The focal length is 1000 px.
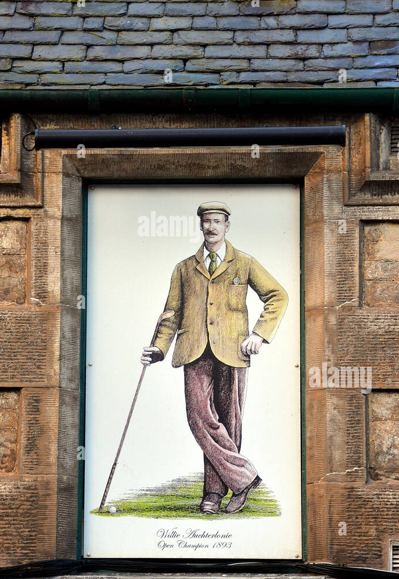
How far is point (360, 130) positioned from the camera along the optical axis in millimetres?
6534

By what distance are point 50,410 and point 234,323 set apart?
1.33 metres

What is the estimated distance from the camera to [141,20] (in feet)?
22.4

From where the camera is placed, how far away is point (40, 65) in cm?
663

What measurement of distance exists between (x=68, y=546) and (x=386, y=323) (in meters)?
2.43

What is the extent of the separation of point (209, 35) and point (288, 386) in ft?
7.94

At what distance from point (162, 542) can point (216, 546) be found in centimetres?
34

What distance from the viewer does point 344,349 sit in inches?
250

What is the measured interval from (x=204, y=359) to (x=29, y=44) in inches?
95.7

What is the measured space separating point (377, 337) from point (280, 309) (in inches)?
26.4

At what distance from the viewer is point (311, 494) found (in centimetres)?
633

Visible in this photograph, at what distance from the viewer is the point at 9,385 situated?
631 cm

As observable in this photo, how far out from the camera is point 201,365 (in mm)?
6584

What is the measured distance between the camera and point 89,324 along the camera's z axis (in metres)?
6.63

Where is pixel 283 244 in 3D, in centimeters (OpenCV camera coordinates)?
(56, -30, 671)

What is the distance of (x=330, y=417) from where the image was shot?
6274mm

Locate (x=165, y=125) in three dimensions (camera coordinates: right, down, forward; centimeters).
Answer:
(-23, -108, 660)

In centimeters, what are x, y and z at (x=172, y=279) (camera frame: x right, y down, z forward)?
(-18, -7, 671)
